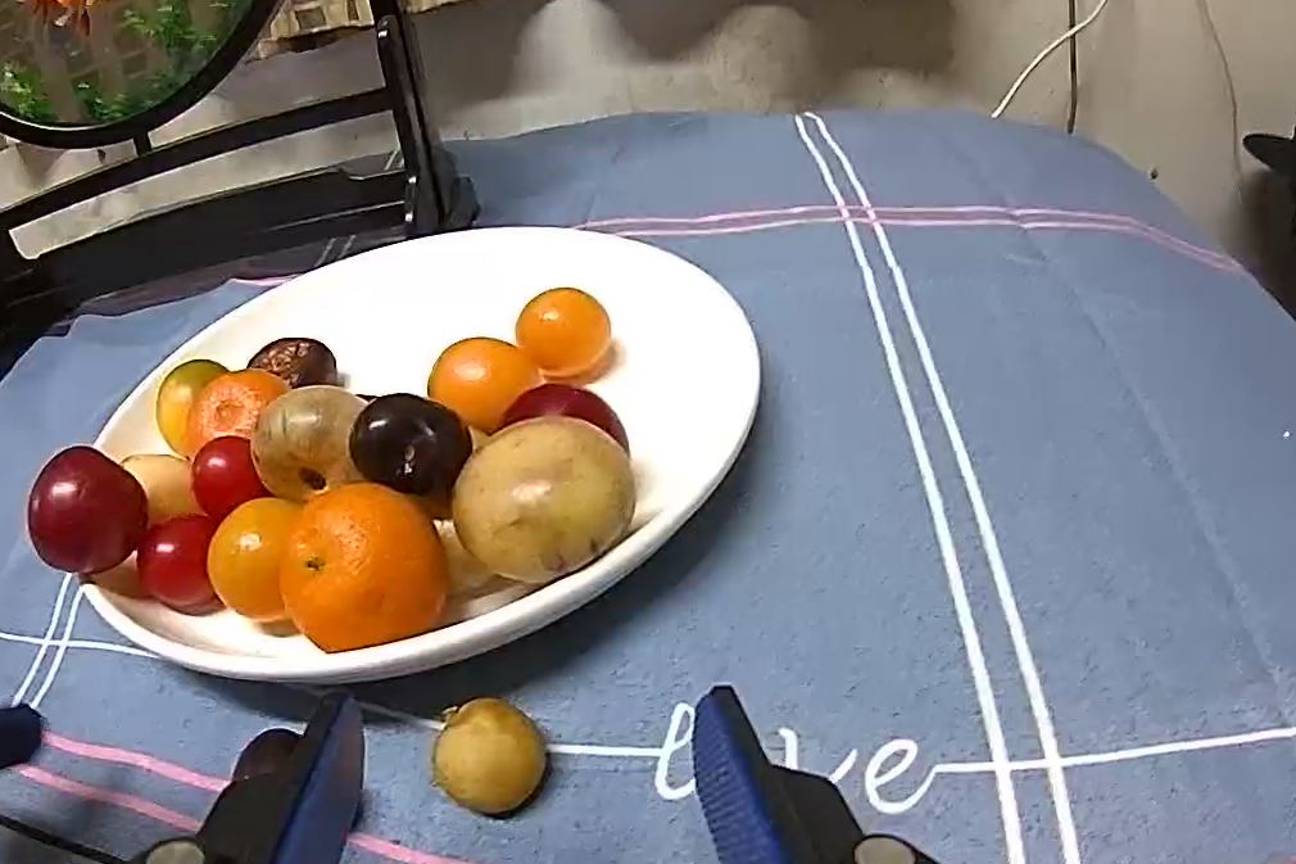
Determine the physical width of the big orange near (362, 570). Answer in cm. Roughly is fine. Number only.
4

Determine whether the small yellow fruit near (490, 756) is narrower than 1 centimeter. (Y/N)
N

